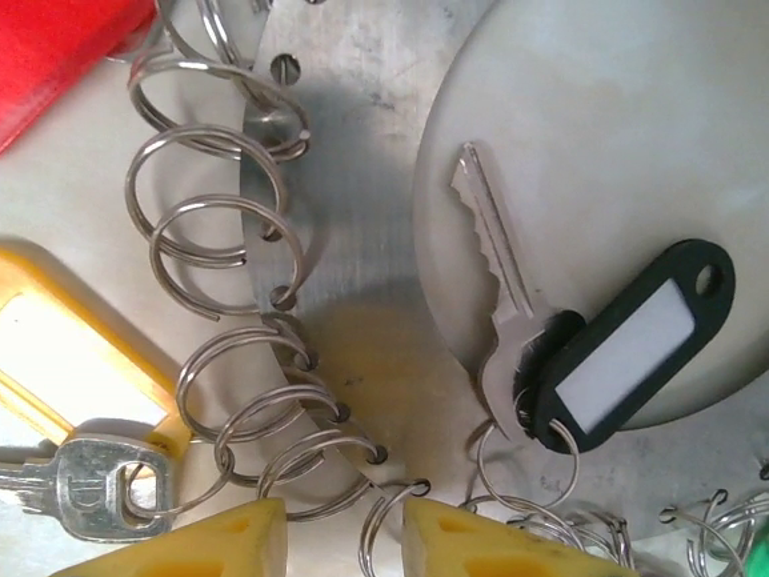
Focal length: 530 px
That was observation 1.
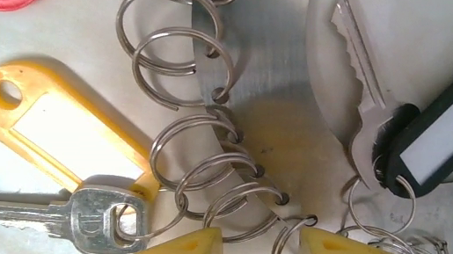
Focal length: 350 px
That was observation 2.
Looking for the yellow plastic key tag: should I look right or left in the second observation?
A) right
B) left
B
